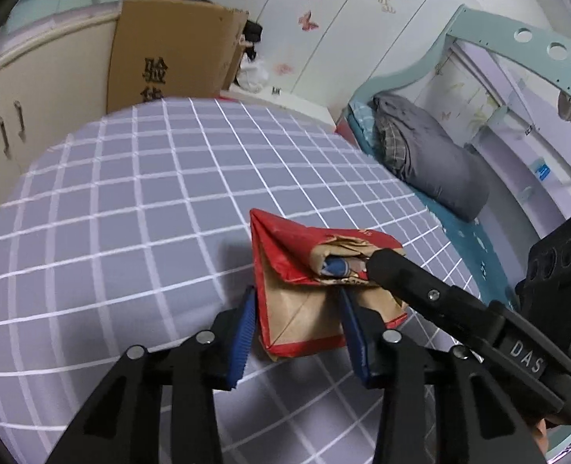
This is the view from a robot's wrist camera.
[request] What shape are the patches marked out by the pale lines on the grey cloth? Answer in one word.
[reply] Rectangular
[request] Of the two, the spot @ [295, 306] and the spot @ [139, 212], which is closest to the camera?
[reply] the spot @ [295, 306]
[request] Could you figure out which of the spot at [431, 84] and the spot at [204, 319] is farther away?
[reply] the spot at [431, 84]
[request] Please compare the grey pillow @ [424, 165] and the cardboard box @ [170, 56] and say which is nearer to the camera.
[reply] the cardboard box
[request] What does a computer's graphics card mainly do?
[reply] A graphics card mainly produces the images that a computer shows on its screen.
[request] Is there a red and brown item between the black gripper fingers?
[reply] Yes, a red and brown item is between the black gripper fingers.
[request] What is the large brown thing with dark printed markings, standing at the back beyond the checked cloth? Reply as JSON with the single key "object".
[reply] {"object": "cardboard box"}
